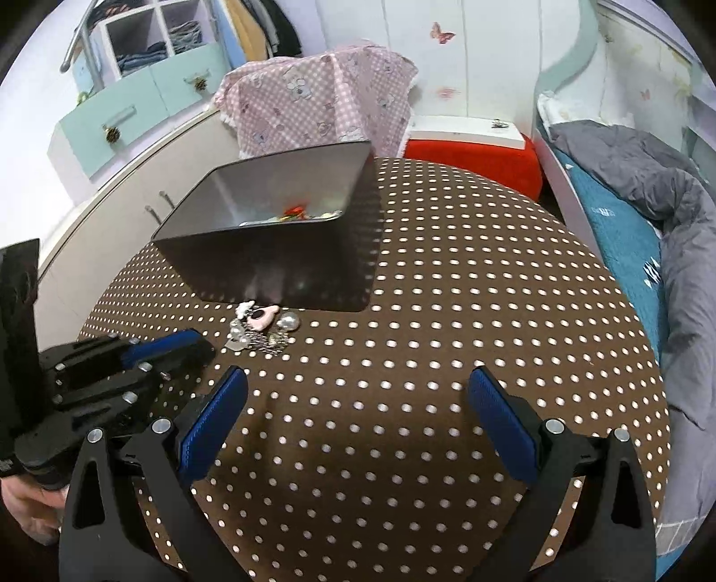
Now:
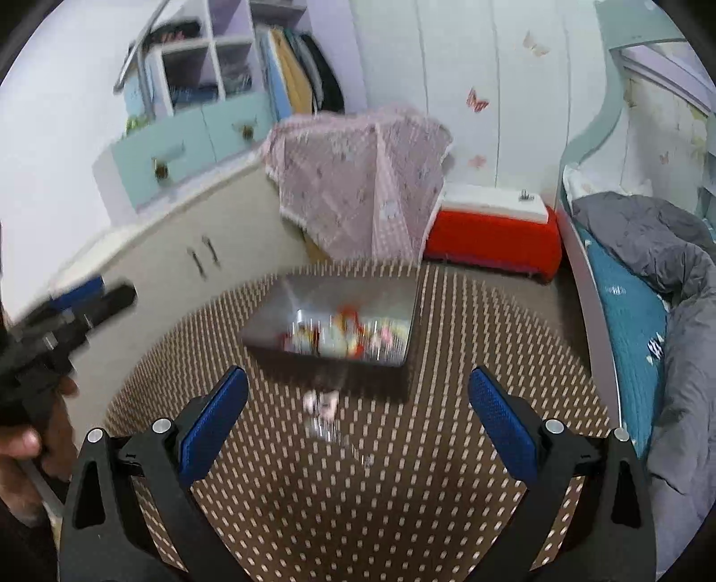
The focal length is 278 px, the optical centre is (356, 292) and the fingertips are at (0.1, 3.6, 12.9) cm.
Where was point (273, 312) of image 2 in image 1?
[202, 209]
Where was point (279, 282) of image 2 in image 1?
[210, 176]
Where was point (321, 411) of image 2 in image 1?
[253, 316]
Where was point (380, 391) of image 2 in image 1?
[327, 291]
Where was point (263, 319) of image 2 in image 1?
[189, 216]
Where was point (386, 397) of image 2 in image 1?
[336, 301]
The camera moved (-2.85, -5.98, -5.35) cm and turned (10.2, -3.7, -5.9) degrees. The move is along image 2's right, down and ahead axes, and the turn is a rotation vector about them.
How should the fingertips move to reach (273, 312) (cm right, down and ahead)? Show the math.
Same point in image 1: (202, 209)
Lens distortion: too large to triangulate
Depth by eye ≈ 26.2 cm
Right of the camera ≈ -8.1 cm
Down from the camera ≈ 2.0 cm
Offset = (right, down, depth) − fingertips = (-8.1, 2.0, 26.2) − (0.1, 3.6, 12.9) = (-8.2, -1.6, 13.3) cm
Would the fingertips close on that exact spot? no
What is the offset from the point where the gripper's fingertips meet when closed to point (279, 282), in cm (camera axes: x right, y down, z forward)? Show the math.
Same point in image 1: (210, 176)
Lens distortion: too large to triangulate
Depth by eye ≈ 27.1 cm
Right of the camera ≈ -7.7 cm
Down from the camera ≈ -1.0 cm
Offset = (right, down, depth) − fingertips = (-7.7, -1.0, 27.1) − (0.1, 3.6, 12.9) = (-7.8, -4.6, 14.2) cm
Would the fingertips close on that exact spot? no
